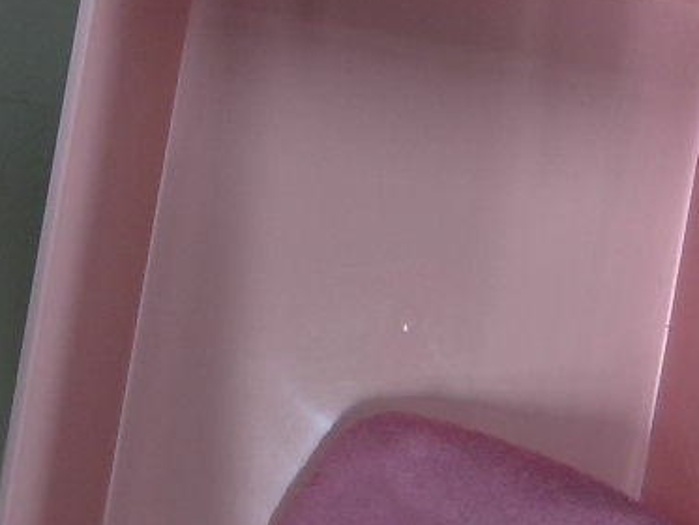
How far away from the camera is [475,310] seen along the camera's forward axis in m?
0.371

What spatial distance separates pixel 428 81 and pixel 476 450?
6.00 inches

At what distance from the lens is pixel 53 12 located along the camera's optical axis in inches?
14.25

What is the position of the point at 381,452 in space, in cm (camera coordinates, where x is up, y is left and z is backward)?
(-7.6, -1.3, -35.3)

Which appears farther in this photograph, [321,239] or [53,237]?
[321,239]

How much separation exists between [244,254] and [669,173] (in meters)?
0.185

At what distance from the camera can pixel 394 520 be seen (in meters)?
0.351

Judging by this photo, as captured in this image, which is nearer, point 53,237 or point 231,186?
point 53,237

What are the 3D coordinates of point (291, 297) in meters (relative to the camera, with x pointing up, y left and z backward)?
(-0.014, 0.024, -0.370)

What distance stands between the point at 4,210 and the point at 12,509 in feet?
0.463

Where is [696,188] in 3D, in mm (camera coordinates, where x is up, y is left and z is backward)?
(32, -149, -365)

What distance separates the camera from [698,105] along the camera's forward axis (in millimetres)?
363

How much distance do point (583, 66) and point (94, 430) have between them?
24.7cm

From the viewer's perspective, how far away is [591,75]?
14.22 inches

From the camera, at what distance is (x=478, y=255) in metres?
0.368

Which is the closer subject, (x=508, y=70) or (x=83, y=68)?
(x=83, y=68)

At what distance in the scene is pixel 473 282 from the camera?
0.370 m

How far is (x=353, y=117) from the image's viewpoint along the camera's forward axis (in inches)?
14.30

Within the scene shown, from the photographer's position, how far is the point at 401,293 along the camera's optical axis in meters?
0.370

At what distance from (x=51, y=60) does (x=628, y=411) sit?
0.942 ft
